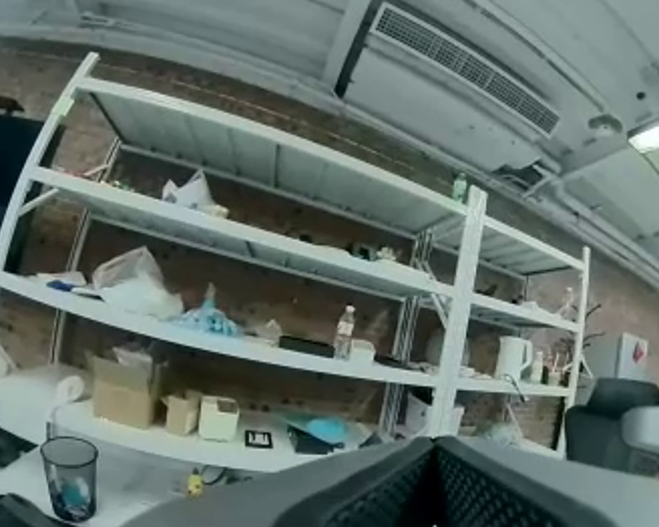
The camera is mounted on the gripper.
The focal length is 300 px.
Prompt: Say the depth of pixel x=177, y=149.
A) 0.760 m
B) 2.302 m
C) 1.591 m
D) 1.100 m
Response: C)

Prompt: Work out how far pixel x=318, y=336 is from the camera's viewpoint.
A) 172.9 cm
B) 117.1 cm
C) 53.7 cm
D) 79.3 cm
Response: A)

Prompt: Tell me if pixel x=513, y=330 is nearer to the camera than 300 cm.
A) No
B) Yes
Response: B)

